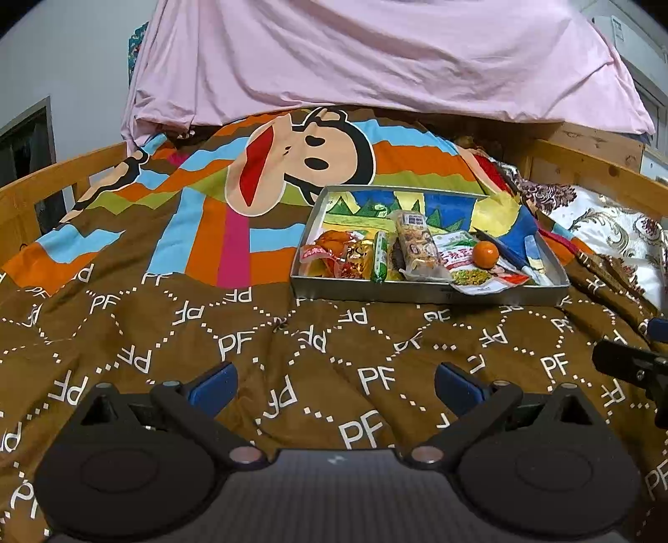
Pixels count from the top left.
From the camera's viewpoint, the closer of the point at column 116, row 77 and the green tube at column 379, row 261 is the green tube at column 379, row 261.
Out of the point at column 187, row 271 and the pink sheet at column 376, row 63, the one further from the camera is the pink sheet at column 376, row 63.
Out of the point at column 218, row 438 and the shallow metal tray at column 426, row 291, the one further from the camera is the shallow metal tray at column 426, row 291.
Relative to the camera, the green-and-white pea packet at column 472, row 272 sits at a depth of thirty-four centimetres.
